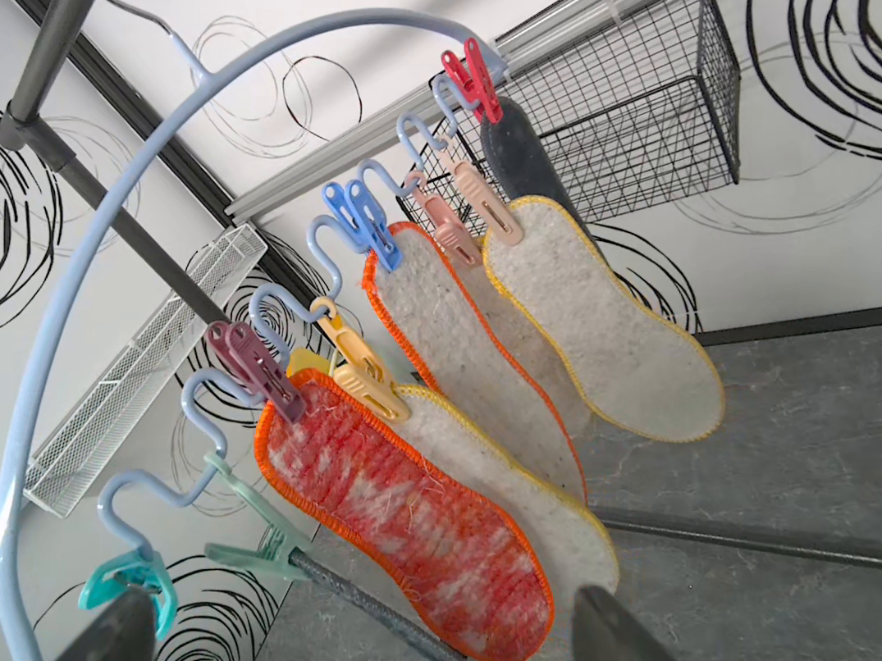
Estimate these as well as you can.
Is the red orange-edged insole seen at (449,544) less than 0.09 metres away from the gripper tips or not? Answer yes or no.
No.

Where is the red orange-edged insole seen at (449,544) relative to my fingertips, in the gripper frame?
Right by 0.039 metres; down by 0.132 metres; forward by 0.122 metres.

